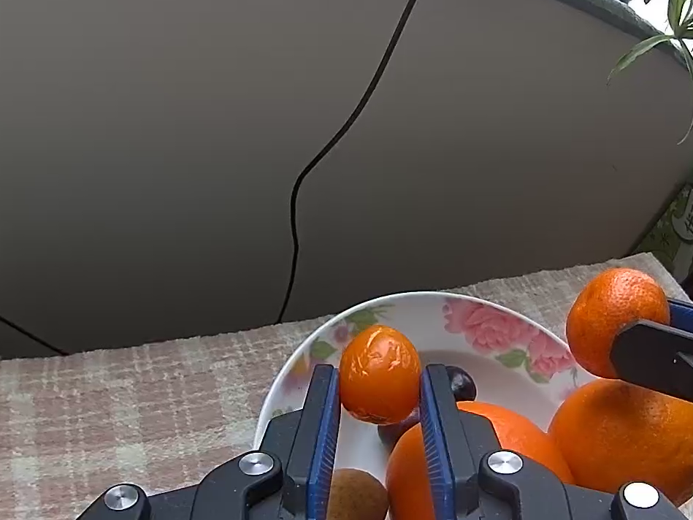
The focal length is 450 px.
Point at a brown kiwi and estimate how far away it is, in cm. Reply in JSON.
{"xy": [358, 504], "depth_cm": 12.5}
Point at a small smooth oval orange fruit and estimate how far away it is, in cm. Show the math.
Pixel: (378, 362)
Endpoints: (378, 424), (381, 325)
Span in pixels = sqrt((381 - 378)^2 + (424 - 325)^2) = 99 px
Actual span: about 2.8 cm
Distance from the camera = focal length * actual span / span in pixels = 450 * 2.8 / 99 = 12.7 cm
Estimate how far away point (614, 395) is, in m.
0.14
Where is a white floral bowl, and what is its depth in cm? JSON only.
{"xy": [520, 369], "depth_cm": 21.4}
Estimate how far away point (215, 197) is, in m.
0.29
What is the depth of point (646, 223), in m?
0.71
